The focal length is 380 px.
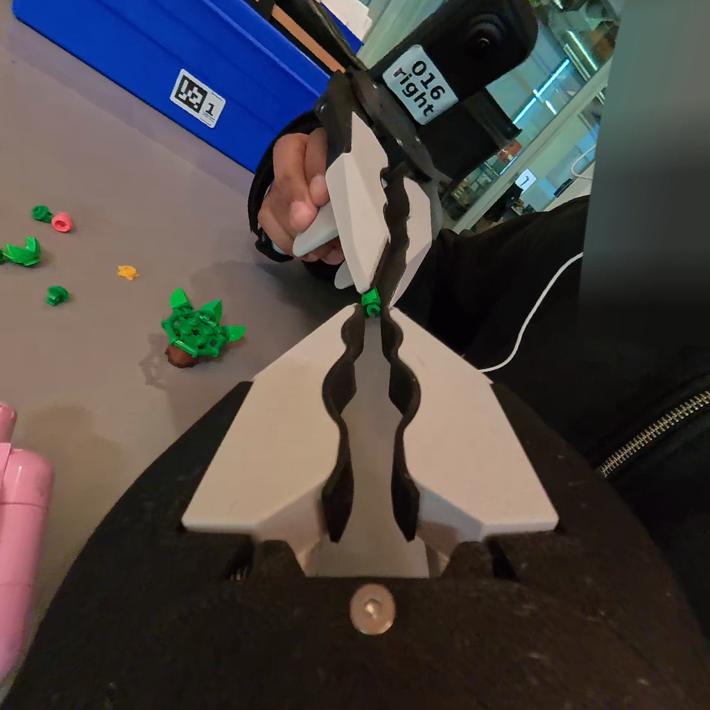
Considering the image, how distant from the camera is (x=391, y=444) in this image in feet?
0.856

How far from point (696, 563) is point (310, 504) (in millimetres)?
182

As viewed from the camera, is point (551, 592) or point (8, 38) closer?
point (551, 592)

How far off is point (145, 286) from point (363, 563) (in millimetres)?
186

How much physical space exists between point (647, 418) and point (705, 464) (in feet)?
0.096

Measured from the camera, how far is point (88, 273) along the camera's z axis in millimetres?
202

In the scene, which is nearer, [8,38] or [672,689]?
[672,689]

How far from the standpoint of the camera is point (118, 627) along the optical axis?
55 mm

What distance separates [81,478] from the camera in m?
0.144

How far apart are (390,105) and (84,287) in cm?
19.3

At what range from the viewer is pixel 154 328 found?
0.204m

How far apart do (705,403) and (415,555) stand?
0.163 meters

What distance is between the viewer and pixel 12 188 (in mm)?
207

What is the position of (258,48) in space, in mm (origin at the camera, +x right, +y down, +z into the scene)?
(-80, -261, 327)

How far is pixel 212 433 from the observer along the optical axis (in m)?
0.083

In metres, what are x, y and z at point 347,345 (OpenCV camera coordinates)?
(-0.002, -0.003, 0.112)

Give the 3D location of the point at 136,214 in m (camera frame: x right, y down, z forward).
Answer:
(-0.138, -0.091, 0.254)

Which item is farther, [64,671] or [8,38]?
[8,38]

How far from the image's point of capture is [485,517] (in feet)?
0.211

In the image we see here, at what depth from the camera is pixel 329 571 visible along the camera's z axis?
176mm

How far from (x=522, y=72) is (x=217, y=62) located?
606.4 cm
